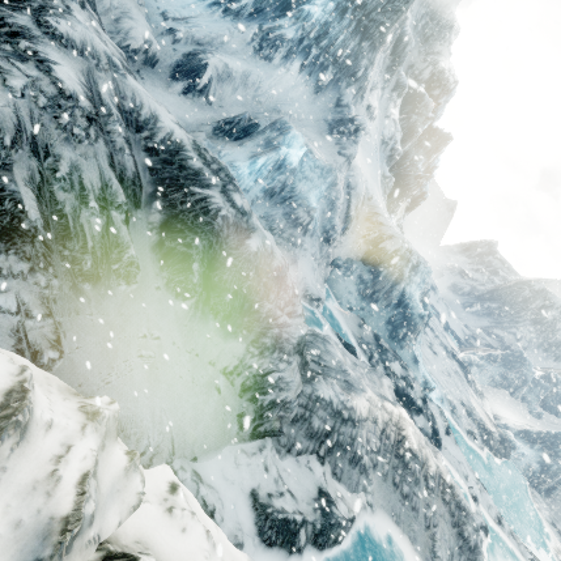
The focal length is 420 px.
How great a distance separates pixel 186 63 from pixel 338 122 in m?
9.60

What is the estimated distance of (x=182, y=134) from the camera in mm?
12198

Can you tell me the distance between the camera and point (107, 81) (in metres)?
10.3

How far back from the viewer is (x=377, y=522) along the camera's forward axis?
13236 millimetres

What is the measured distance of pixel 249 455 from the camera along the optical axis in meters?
10.2

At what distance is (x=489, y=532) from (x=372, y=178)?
77.3ft

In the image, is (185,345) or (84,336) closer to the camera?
(84,336)

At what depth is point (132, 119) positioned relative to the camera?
10758 millimetres

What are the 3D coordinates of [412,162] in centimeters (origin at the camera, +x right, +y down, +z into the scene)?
(1351, -1200, 4055)

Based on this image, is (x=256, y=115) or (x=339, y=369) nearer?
(x=339, y=369)

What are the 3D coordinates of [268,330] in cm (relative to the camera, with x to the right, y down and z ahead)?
(-25, 134, 1173)

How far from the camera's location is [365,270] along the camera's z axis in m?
26.6

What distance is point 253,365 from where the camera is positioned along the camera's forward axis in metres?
11.1

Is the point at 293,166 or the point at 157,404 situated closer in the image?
the point at 157,404

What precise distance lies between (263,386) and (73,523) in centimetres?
592

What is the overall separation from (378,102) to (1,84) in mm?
31045

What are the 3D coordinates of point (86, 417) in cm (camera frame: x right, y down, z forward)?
(-274, 196, 657)

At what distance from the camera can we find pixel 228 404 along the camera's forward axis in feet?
33.4

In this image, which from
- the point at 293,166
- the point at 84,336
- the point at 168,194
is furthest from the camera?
the point at 293,166

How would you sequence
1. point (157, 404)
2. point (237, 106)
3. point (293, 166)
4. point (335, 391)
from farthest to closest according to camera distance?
point (237, 106)
point (293, 166)
point (335, 391)
point (157, 404)

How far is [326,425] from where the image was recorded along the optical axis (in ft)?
41.6

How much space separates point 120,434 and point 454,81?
45.0m

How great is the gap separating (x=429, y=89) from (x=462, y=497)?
123 ft
